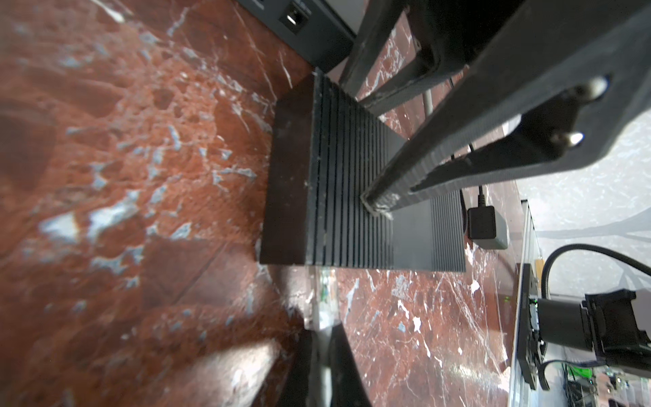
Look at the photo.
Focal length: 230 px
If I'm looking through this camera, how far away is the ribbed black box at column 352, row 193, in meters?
0.088
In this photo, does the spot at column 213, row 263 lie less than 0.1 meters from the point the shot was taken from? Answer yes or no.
yes
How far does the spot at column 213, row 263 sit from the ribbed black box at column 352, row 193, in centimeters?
5.4
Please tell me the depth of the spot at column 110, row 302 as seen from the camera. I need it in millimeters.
60
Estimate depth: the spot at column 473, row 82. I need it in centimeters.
6.1
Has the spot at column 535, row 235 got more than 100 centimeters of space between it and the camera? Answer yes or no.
no
